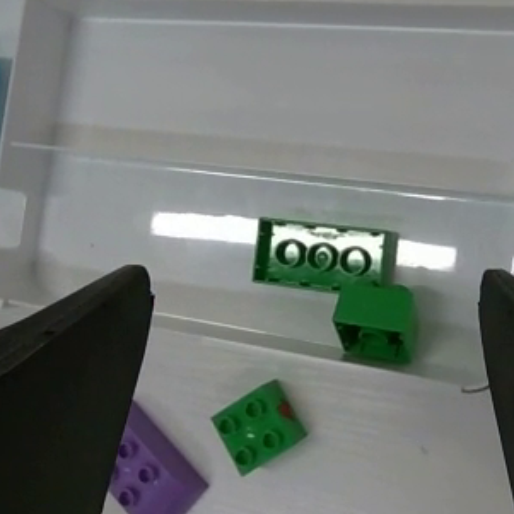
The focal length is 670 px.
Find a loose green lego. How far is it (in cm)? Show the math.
Location: (257, 426)
Edges: (226, 446), (291, 408)
Size in pixels = √((291 − 226)² + (446 − 408)²) = 75 px
Actual size ≈ 3.5 cm
Depth = focal length × actual size ÷ size in pixels = 670 × 3.5 ÷ 75 = 31.3 cm
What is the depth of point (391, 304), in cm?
28.2
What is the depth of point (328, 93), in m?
0.33
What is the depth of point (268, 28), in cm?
34.4
